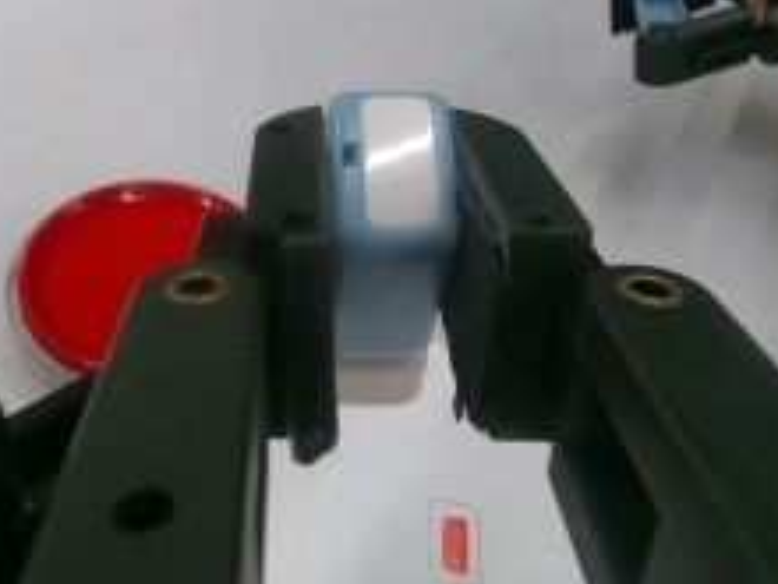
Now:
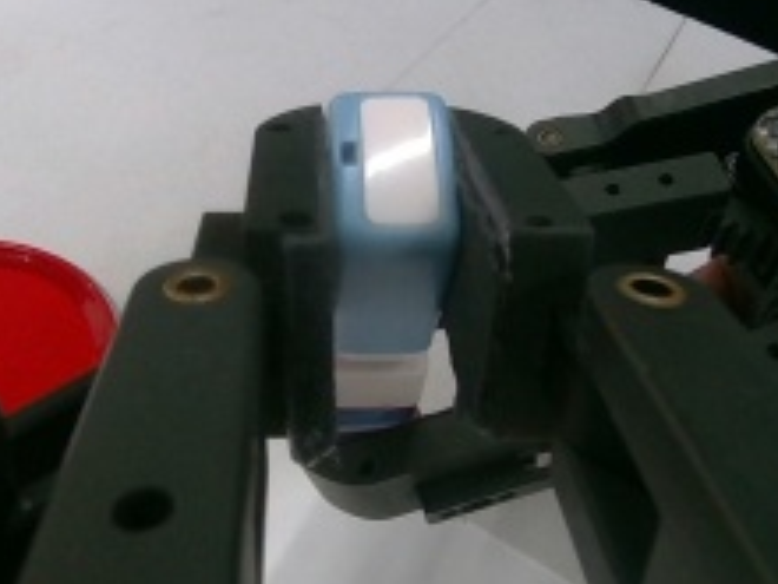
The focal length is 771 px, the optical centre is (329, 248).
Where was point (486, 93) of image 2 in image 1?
[573, 74]
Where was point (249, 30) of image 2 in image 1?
[356, 13]
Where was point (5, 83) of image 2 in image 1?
[150, 53]
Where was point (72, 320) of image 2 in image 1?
hidden
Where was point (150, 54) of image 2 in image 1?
[272, 32]
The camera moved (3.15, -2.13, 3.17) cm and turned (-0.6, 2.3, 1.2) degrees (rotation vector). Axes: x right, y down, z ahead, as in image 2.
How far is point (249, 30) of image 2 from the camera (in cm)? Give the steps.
In image 1: (356, 13)
Lens distortion: small
With the camera's turn undone = (356, 13) rotated by (0.6, -2.3, -1.2) degrees = (320, 4)
Disparity in x = 320 - 249 = 71 px
Pixels from centre = 320 - 329 = -9 px
Depth = (focal length × move right - pixels from centre × move ahead) / disparity = (771 × 3.15 - (-9) × 3.17) / 71 = (2428.65 - (-28.53)) / 71 = 2457.18 / 71 = 34.6 cm
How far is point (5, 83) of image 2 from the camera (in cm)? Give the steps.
In image 1: (150, 53)
Lens distortion: small
With the camera's turn undone = (150, 53) rotated by (0.6, -2.3, -1.2) degrees = (112, 46)
Disparity in x = 112 - 5 = 107 px
Pixels from centre = 112 - 329 = -217 px
Depth = (focal length × move right - pixels from centre × move ahead) / disparity = (771 × 3.15 - (-217) × 3.17) / 107 = (2428.65 - (-687.89)) / 107 = 3116.54 / 107 = 29.1 cm
